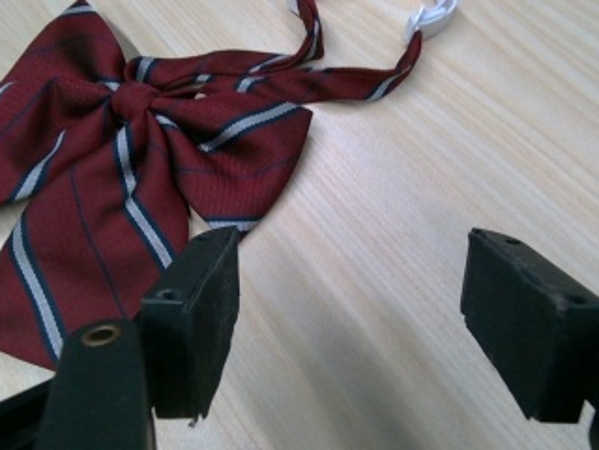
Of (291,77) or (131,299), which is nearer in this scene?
(131,299)

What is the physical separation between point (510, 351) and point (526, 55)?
14.7cm

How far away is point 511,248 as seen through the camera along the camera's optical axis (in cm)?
8.3

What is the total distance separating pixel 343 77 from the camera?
16.1 centimetres

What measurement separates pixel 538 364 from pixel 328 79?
0.415 feet

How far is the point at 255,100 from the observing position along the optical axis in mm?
153

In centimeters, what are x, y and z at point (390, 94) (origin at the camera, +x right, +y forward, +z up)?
(3.8, 16.7, 5.4)

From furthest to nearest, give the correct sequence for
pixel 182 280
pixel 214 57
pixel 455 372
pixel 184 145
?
pixel 214 57, pixel 184 145, pixel 455 372, pixel 182 280

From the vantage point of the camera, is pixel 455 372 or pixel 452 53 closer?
pixel 455 372

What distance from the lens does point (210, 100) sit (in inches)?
5.94

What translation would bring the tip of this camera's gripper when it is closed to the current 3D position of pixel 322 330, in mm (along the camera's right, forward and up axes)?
(-5, 22, -28)

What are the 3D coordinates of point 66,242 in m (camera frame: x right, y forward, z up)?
(-0.080, 0.141, -0.006)

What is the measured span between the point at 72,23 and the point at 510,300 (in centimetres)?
19.4

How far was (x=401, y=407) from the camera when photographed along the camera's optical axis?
0.124 m

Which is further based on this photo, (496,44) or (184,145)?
(496,44)

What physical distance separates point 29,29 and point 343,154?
158mm

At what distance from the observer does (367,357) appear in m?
0.130

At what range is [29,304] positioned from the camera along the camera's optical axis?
13.6 cm

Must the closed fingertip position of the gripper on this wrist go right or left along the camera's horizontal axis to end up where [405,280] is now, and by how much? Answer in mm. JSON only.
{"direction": "right", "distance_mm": 24}

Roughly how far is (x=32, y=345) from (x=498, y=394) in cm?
14.9

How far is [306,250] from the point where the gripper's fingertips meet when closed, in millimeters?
34

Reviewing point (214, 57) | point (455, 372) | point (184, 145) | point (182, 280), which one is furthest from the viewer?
point (214, 57)

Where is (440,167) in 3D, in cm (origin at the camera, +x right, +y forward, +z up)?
(5.4, 15.3, 2.2)

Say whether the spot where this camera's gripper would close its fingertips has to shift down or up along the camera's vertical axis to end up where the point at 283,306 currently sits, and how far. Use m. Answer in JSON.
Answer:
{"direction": "down", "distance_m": 0.021}

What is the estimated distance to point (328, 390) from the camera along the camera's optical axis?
0.127 m

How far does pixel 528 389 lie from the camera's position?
0.233 ft

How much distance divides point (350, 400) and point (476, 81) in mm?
135
